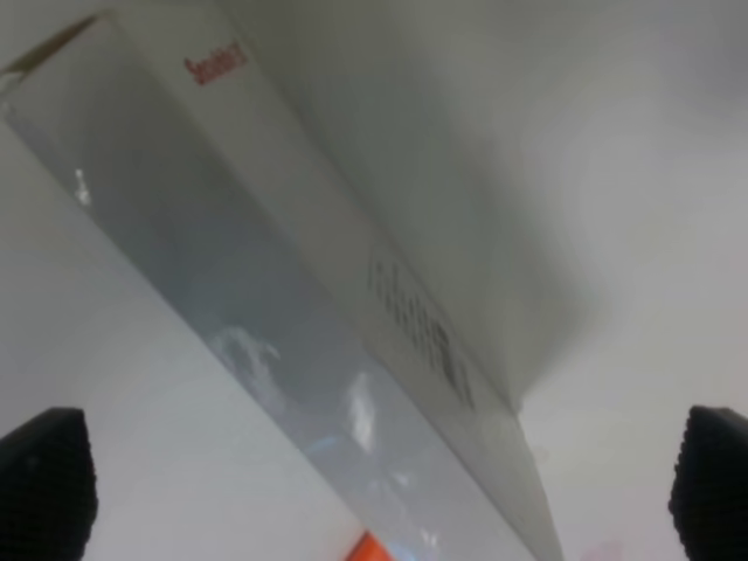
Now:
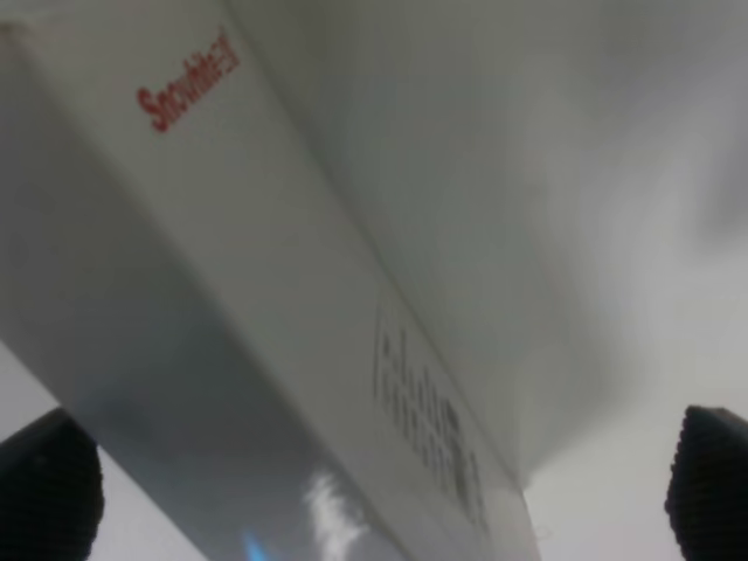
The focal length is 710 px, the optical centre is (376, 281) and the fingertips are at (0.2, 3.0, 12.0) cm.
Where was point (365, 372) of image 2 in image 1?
[361, 277]
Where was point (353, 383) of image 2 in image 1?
[352, 278]
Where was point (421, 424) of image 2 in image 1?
[411, 323]
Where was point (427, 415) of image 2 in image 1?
[417, 321]
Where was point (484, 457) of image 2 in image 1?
[475, 377]
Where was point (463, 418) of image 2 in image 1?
[452, 339]
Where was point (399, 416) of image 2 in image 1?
[391, 312]
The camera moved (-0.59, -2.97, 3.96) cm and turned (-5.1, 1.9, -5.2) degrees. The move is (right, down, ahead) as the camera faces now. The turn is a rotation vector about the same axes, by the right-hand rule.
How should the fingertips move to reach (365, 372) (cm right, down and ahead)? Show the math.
In image 1: (361, 277)
Lens distortion: small
Without the rotation = (361, 277) rotated by (5.1, -1.9, 5.2) degrees = (341, 211)
Shift in y = 211 - 372 = -161 px
Pixels from centre = 211 - 281 = -70 px
Depth = (focal length * move down - pixels from centre * move ahead) / shift = (710 * (-2.97) - (-70) * 3.96) / (-161) = (-2108.7 - (-277.2)) / (-161) = -1831.5 / (-161) = 11.4 cm
Right of the camera = (x - centre x) * depth / focal length = (365 - 376) * 11.4 / 710 = -0.2 cm
Down from the camera = (y - centre y) * depth / focal length = (372 - 281) * 11.4 / 710 = 1.5 cm
Offset = (right, down, depth) - fingertips = (-0.2, 1.5, 11.4) - (0.2, 3.0, 12.0) = (-0.4, -1.5, -0.6) cm
Between the fingers? maybe
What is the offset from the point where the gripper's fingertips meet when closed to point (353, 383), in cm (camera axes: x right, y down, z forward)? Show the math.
In image 1: (352, 278)
Lens distortion: small
Without the rotation = (352, 278) rotated by (5.1, -1.9, 5.2) degrees = (332, 211)
Shift in y = 211 - 383 = -172 px
Pixels from centre = 211 - 281 = -70 px
Depth = (focal length * move down - pixels from centre * move ahead) / shift = (710 * (-2.97) - (-70) * 3.96) / (-172) = (-2108.7 - (-277.2)) / (-172) = -1831.5 / (-172) = 10.6 cm
Right of the camera = (x - centre x) * depth / focal length = (353 - 376) * 10.6 / 710 = -0.3 cm
Down from the camera = (y - centre y) * depth / focal length = (383 - 281) * 10.6 / 710 = 1.5 cm
Offset = (right, down, depth) - fingertips = (-0.3, 1.5, 10.6) - (0.2, 3.0, 12.0) = (-0.5, -1.5, -1.4) cm
Between the fingers? no
